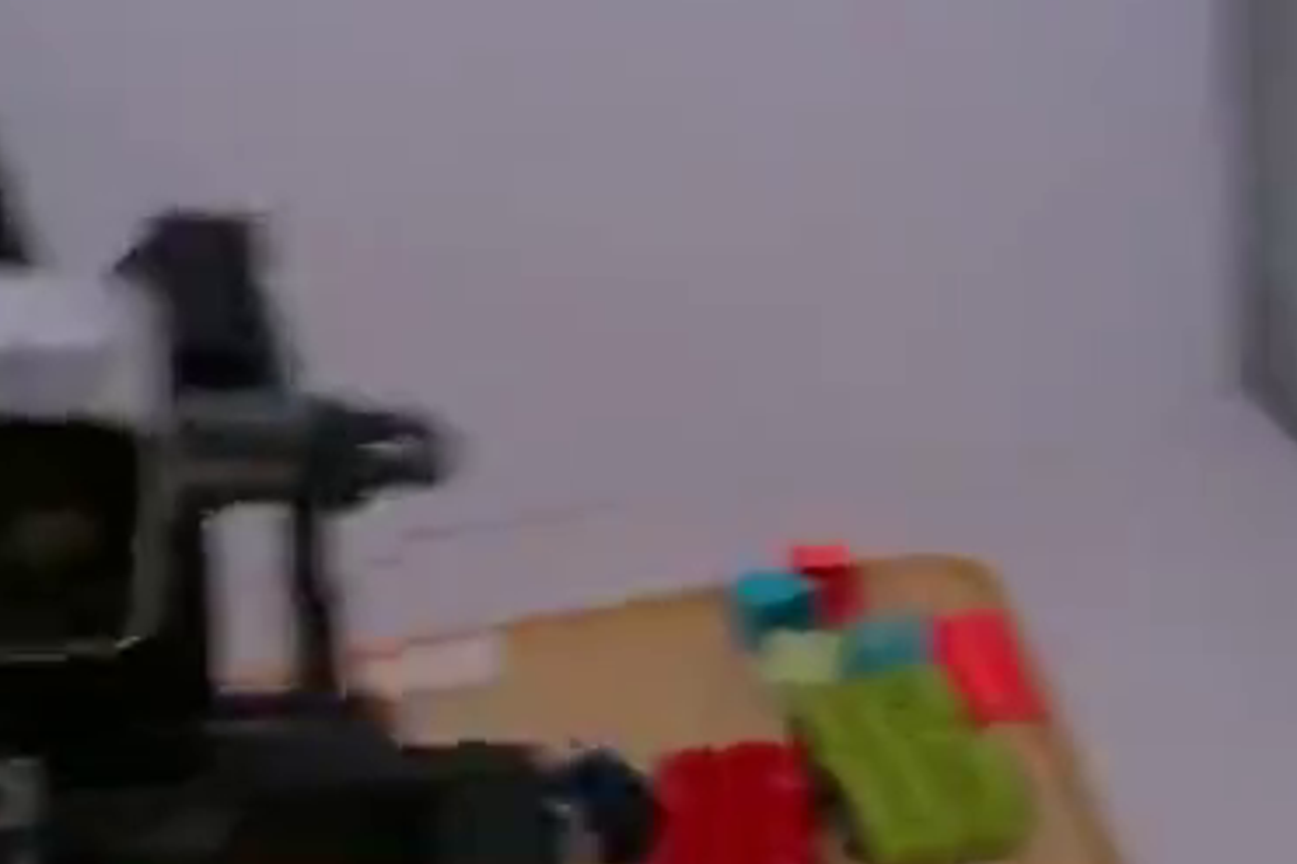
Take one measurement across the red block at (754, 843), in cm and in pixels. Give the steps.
True size ≈ 5.8 cm
Edge pixels: (655, 843), (823, 843)
Size in the image = 823 - 655 = 168 px
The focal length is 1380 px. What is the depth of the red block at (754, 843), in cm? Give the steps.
Distance from the camera = focal length · true size / size in the image = 1380 · 5.8 / 168 = 47.6 cm
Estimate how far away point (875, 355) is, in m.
0.73
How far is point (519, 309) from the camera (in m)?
0.75
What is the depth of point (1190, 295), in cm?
69.9
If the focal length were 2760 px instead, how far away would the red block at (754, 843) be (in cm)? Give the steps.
Distance from the camera = focal length · true size / size in the image = 2760 · 5.8 / 168 = 95.3 cm
